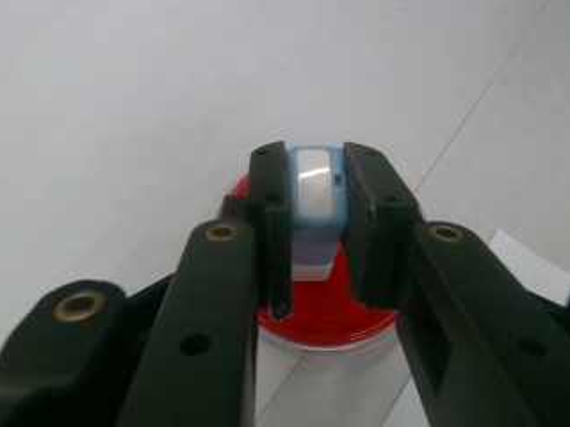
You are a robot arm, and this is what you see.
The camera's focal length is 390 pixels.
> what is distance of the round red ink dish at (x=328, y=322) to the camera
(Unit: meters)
I'd say 0.127 m.
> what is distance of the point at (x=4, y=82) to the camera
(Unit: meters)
I'd say 0.186 m.
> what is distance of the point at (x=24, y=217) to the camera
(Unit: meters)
I'd say 0.157 m.
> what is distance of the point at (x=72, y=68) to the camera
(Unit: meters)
I'd say 0.190 m.
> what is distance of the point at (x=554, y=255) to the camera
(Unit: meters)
I'd say 0.150 m.
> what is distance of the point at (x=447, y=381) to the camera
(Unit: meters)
I'd say 0.064 m.
